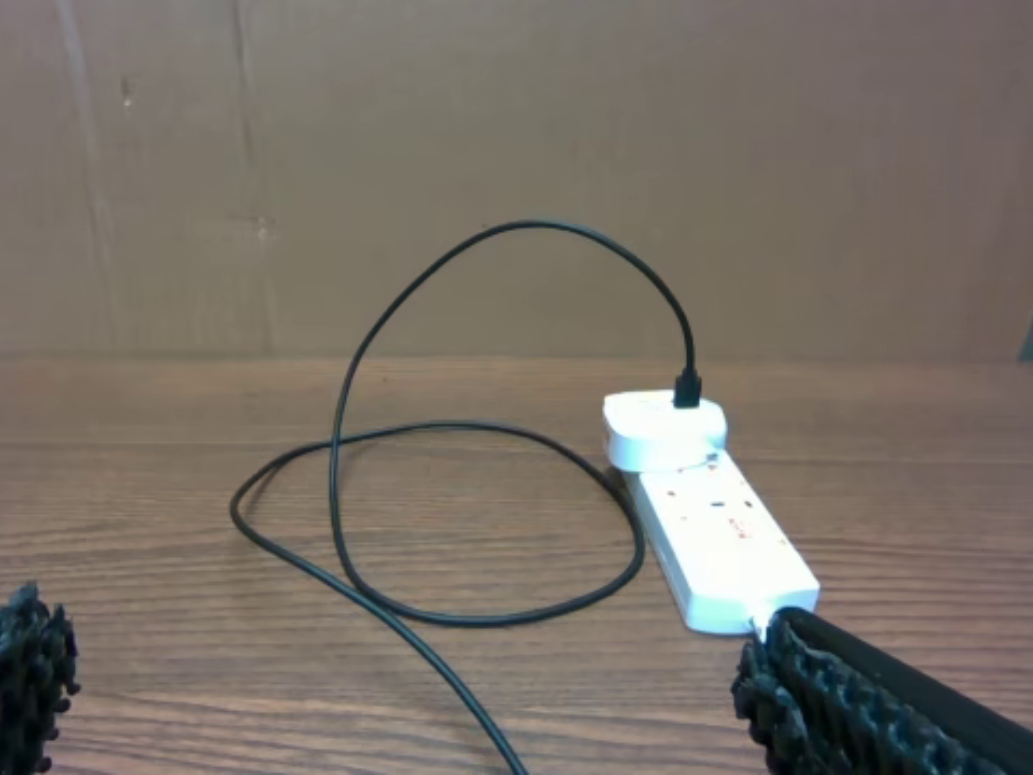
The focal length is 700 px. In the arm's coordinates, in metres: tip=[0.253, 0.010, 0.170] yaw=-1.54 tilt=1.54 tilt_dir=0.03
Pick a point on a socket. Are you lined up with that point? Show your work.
Socket: at (711, 509)
Spot straight below the gripper: below the picture
Error right in the picture ≈ 0.155 m
Error up in the picture ≈ 0.242 m
Picture right, in the arm's axes = (cos(yaw), sin(yaw)) = (cos(-1.54), sin(-1.54)) = (0.031, -1.000)
Picture up, in the arm's axes = (-sin(yaw), cos(yaw)) = (1.000, 0.031)
Move = error right × picture right + error up × picture up = 0.155 × (0.031, -1.000) + 0.242 × (1.000, 0.031) = (0.247, -0.147) m
Target = tip + move = (0.253, 0.010) + (0.247, -0.147) = (0.500, -0.137) m
Length of the move = √(0.247² + (-0.147)²) = 0.287 m
Lined up (within 0.02 m)? 0.287 ≥ 0.02, so no
